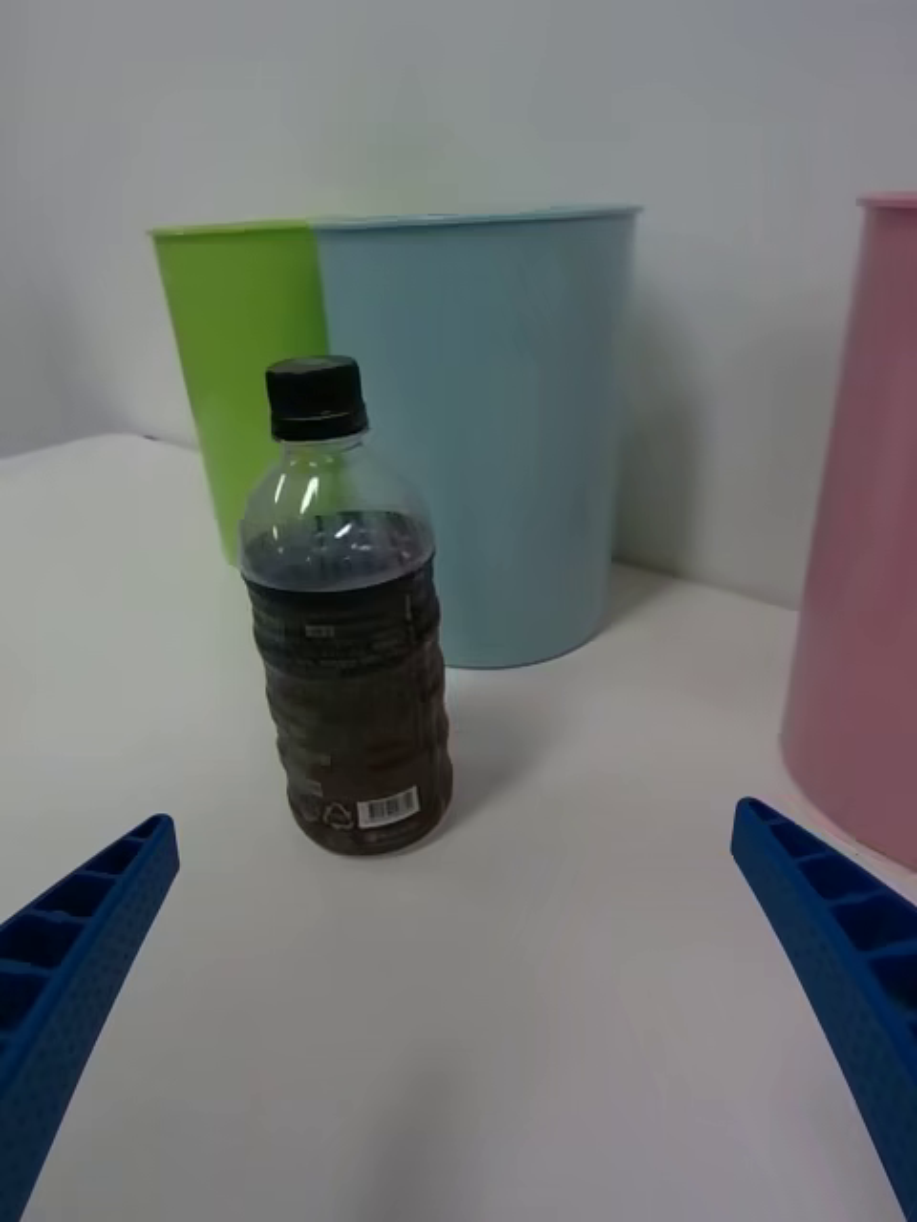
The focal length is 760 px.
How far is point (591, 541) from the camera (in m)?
0.402
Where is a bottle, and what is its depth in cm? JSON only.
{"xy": [339, 575], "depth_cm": 23.7}
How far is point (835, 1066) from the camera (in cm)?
21.4
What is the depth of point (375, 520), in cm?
24.4
